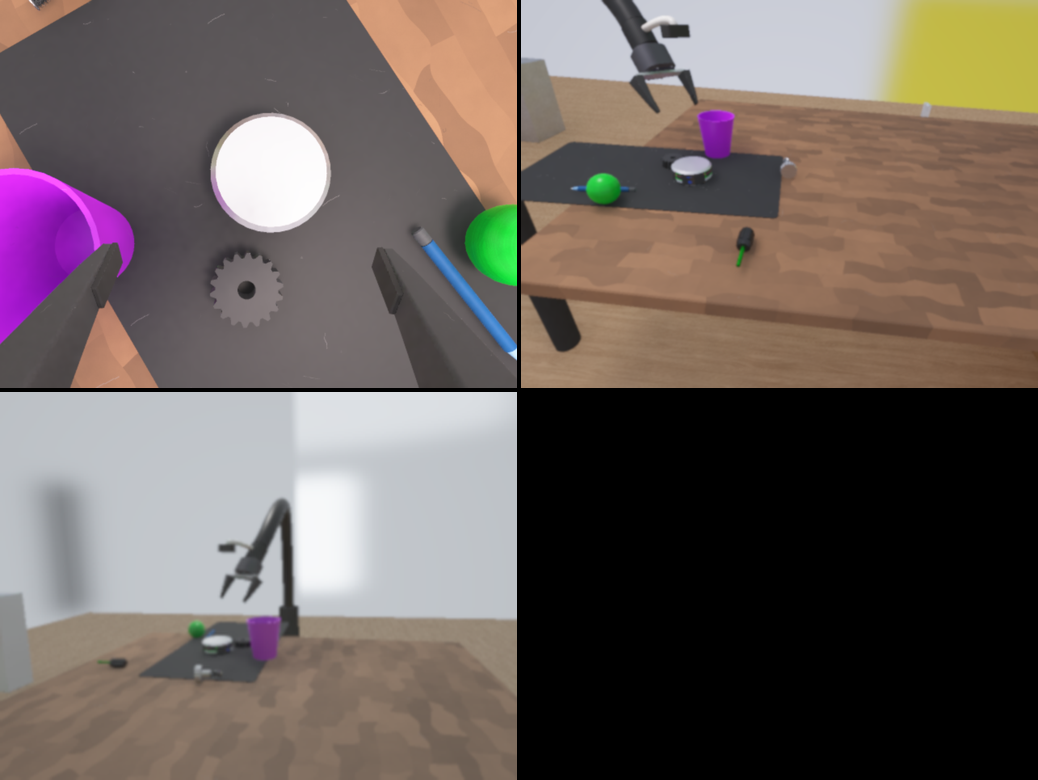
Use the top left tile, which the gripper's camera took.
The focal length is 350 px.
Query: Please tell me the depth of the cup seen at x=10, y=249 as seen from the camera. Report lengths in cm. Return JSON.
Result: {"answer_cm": 22}
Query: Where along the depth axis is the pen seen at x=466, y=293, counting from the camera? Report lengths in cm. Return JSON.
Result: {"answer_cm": 27}
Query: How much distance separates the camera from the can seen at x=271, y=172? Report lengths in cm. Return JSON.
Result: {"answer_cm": 25}
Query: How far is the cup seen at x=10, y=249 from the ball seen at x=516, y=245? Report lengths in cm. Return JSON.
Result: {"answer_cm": 33}
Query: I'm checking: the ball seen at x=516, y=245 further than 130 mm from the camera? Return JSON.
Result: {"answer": true}
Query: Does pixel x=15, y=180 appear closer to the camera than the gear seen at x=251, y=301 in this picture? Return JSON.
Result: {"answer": true}
